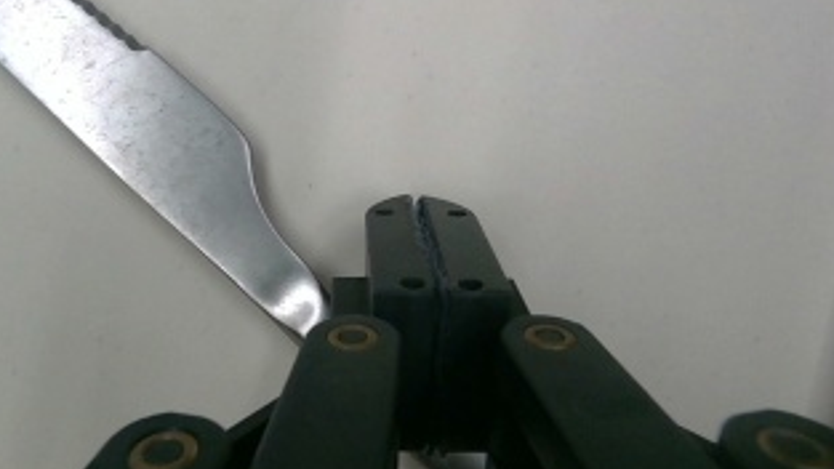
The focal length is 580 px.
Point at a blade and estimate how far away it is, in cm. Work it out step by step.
Location: (131, 110)
Opposite edges: (91, 147), (168, 66)
Size in pixels = sqrt((168 - 91)^2 + (147 - 66)^2) = 112 px
Actual size: about 2.0 cm
Depth = focal length * actual size / size in pixels = 580 * 2.0 / 112 = 10.4 cm
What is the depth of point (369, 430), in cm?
5.9
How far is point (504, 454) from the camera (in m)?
0.08
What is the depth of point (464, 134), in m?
0.11
